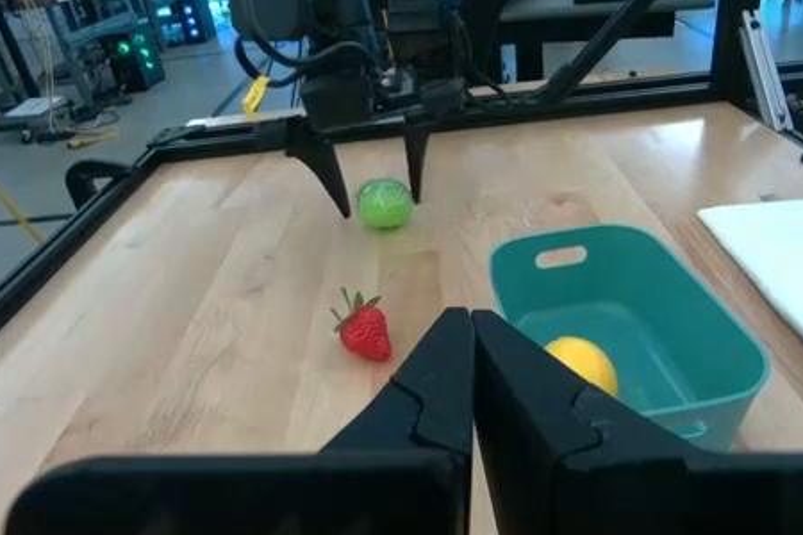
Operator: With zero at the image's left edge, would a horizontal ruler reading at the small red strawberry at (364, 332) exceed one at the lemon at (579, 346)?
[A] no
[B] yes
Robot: A
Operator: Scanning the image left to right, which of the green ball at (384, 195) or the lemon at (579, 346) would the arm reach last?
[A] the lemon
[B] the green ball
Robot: A
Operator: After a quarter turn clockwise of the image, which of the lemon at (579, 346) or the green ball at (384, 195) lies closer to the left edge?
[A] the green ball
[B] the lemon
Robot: B
